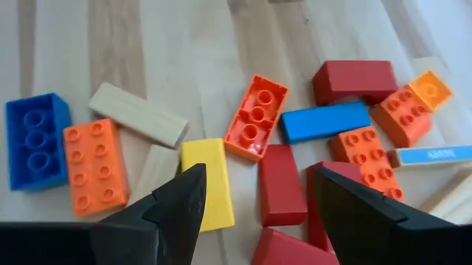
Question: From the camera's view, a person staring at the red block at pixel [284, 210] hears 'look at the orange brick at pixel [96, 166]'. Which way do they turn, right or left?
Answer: left

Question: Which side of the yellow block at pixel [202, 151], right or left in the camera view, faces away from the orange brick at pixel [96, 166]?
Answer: right

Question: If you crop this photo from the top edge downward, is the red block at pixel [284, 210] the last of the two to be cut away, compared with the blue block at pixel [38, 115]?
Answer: yes

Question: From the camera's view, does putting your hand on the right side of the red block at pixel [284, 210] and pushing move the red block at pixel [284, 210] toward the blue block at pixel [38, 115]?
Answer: yes

